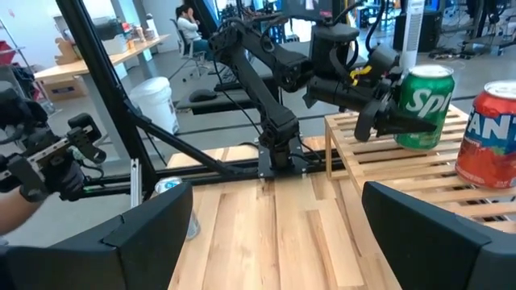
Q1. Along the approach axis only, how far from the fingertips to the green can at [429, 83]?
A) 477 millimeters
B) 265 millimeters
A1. B)

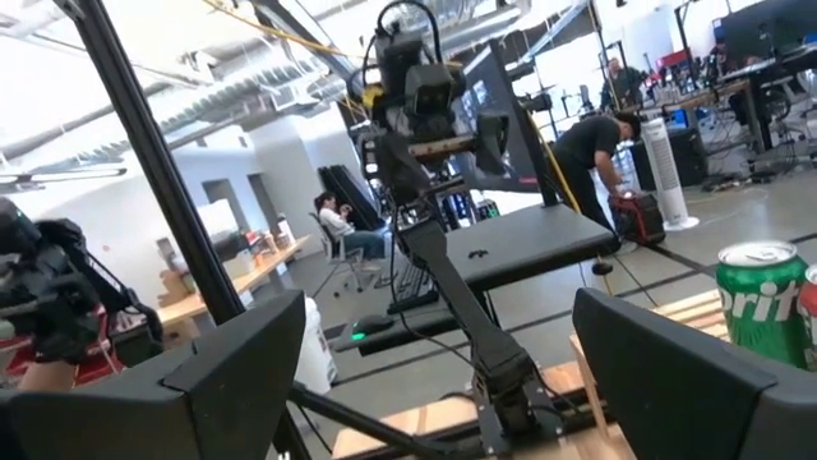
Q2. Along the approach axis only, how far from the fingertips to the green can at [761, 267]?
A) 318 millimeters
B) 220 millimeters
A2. B)

